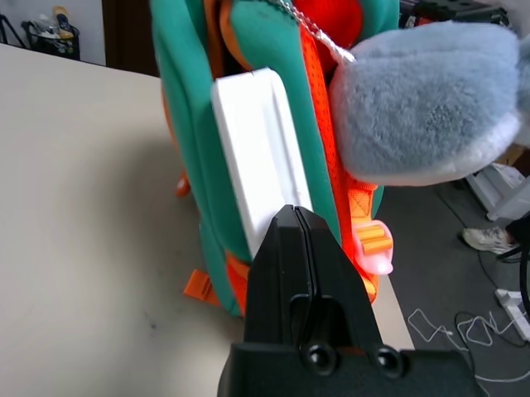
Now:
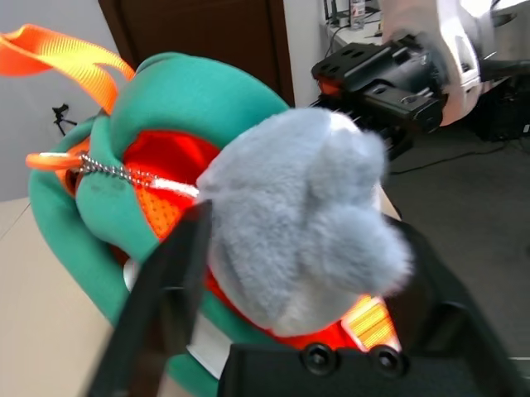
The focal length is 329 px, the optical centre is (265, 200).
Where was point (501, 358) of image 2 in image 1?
on the gripper
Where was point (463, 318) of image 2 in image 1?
on the gripper
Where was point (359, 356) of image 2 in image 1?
on the gripper
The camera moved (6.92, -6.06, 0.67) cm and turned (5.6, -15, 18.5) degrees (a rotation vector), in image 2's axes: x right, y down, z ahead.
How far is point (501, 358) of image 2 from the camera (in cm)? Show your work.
Same point in image 1: it moves with the camera, so can't triangulate
Depth by eye ≈ 6.5 cm
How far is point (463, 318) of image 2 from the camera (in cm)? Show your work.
Same point in image 1: it moves with the camera, so can't triangulate
Depth by eye ≈ 7.3 cm
